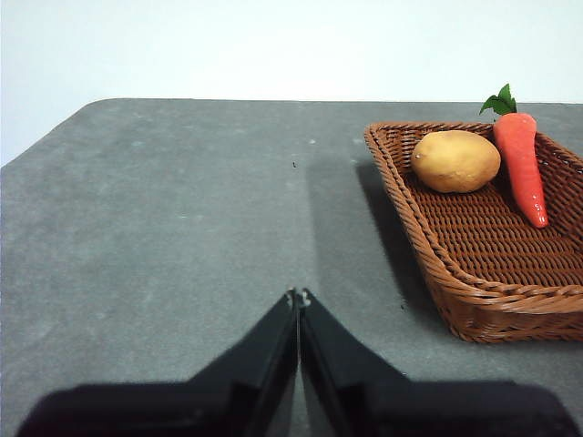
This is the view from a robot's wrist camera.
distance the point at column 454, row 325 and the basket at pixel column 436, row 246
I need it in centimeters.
5.6 centimeters.

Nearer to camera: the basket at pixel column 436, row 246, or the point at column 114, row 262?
The basket at pixel column 436, row 246.

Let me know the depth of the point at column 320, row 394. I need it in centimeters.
9.0 centimeters.

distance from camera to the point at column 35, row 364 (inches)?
9.7 inches.

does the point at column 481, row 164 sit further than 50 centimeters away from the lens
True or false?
False.

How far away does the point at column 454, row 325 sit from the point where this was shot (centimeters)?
26.7 centimeters.

